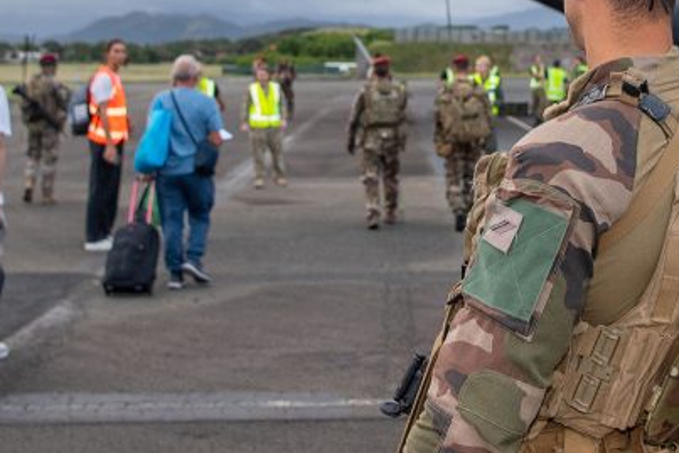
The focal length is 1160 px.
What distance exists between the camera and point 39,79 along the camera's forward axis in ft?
47.7

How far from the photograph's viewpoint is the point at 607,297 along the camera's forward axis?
2.04 meters

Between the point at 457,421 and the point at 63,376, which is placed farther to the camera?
the point at 63,376

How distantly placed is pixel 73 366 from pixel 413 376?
5.32m

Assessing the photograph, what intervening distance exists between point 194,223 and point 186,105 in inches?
43.4

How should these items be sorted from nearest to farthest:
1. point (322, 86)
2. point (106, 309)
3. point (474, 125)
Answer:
point (106, 309) < point (474, 125) < point (322, 86)

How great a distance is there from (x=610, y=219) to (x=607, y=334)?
22 centimetres

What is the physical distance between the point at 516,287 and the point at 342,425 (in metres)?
4.15

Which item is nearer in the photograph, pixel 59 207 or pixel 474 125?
pixel 474 125

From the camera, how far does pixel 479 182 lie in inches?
88.4

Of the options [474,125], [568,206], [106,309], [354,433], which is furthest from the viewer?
[474,125]

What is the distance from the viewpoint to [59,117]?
1466cm

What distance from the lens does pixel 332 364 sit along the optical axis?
720 centimetres

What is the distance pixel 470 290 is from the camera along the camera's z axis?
202 cm

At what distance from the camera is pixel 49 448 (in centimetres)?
587

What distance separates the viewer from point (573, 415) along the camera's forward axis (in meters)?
2.10

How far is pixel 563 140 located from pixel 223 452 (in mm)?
4004

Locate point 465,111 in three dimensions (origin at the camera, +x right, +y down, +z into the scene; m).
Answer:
(1.34, -1.22, 12.20)

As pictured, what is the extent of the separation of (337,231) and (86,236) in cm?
251

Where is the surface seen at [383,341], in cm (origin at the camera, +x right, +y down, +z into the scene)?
(30, 76, 774)

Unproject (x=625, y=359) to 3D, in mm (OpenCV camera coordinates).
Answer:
(519, 243, 2063)

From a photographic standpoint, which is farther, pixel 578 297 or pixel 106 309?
pixel 106 309

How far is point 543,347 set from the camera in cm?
197
